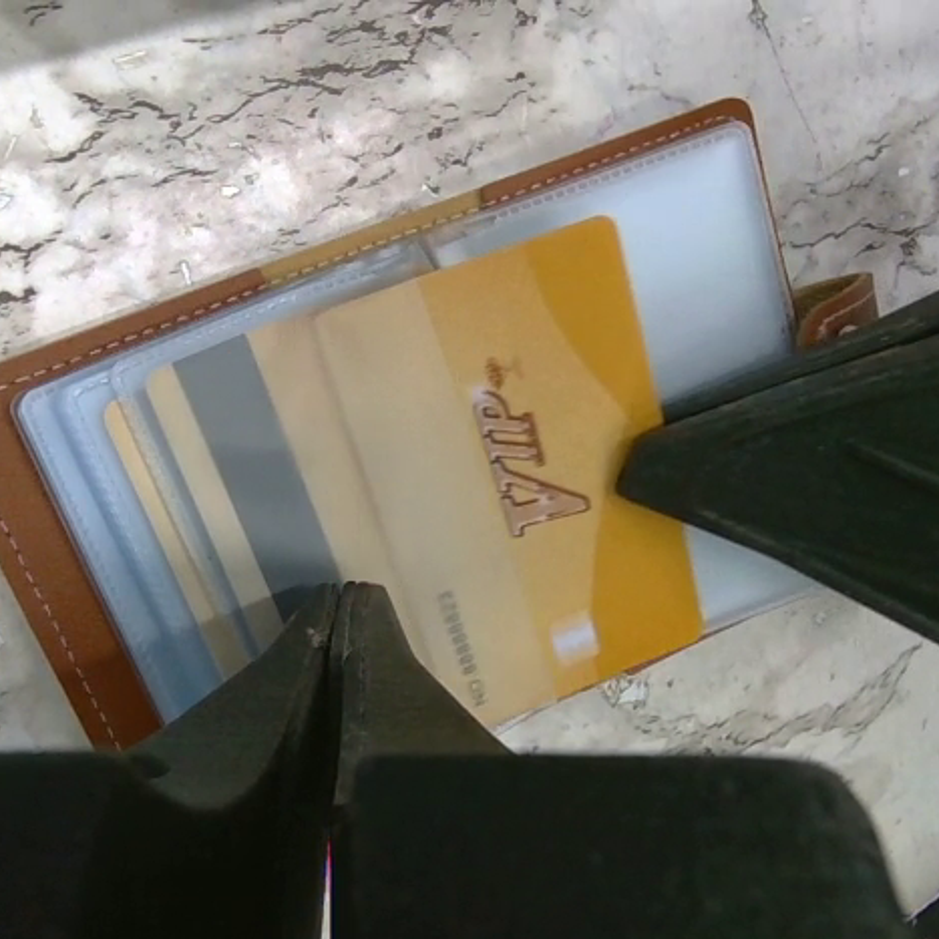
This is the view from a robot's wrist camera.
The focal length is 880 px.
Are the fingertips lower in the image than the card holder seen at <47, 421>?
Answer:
yes
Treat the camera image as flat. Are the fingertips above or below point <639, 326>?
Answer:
below
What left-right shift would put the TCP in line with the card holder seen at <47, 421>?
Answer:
4.3 centimetres left
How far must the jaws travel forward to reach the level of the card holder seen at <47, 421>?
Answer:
1.1 centimetres
